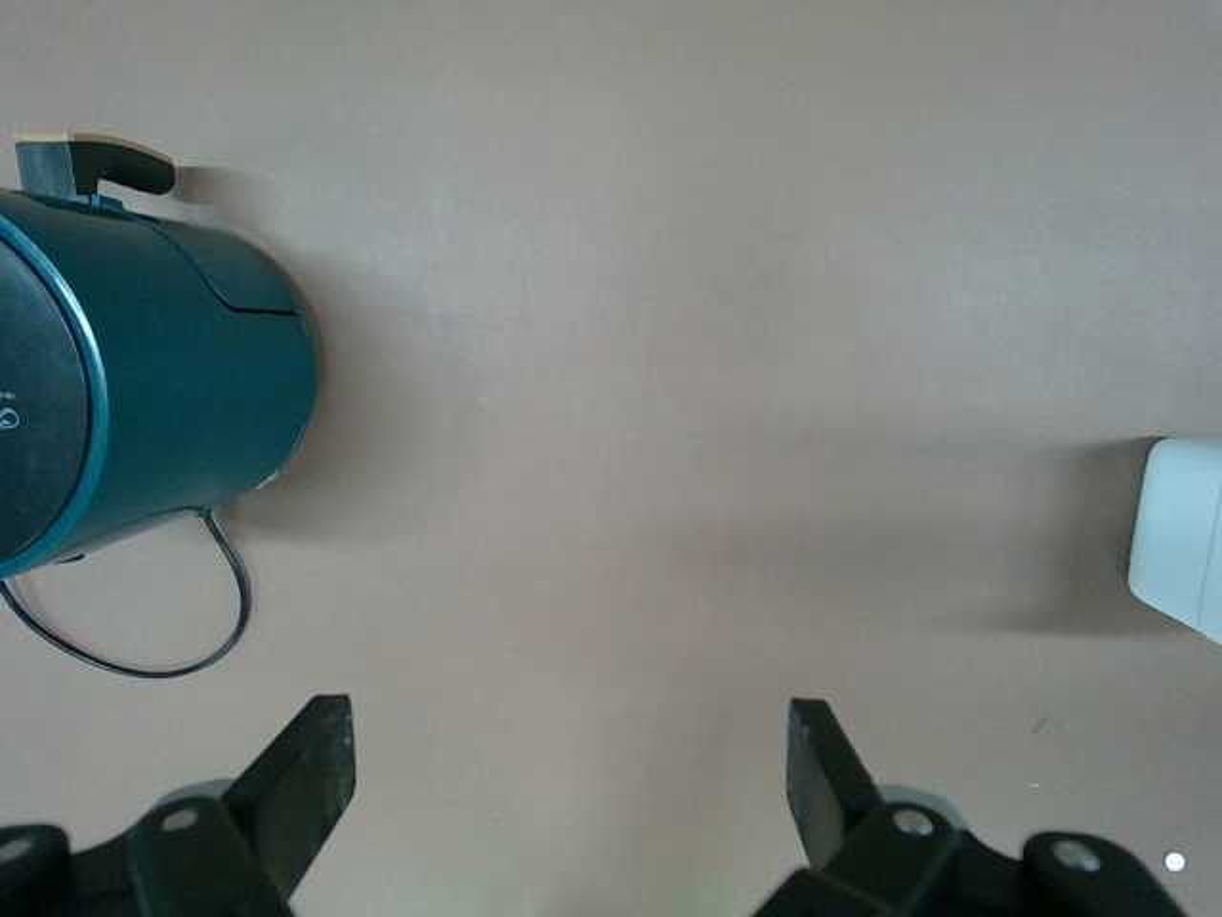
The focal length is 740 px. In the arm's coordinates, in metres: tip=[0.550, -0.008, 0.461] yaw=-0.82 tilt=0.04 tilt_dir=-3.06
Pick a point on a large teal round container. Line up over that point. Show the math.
Large teal round container: at (159, 377)
Spot straight below the gripper: (618, 475)
Offset right in the image ≈ -0.255 m
Offset up in the image ≈ 0.087 m
Image right, in the arm's axes = (cos(yaw), sin(yaw)) = (cos(-0.82), sin(-0.82)) = (0.682, -0.731)
Image up, in the arm's axes = (-sin(yaw), cos(yaw)) = (0.731, 0.682)
Move = offset right * image right + offset up * image up = -0.255 * (0.682, -0.731) + 0.087 * (0.731, 0.682) = (-0.110, 0.246) m
Target = tip + move = (0.550, -0.008) + (-0.110, 0.246) = (0.440, 0.238) m
Length of the move = sqrt((-0.110)^2 + 0.246^2) = 0.269 m
Lined up before the move (within 0.02 m)? 0.269 >= 0.02, so no
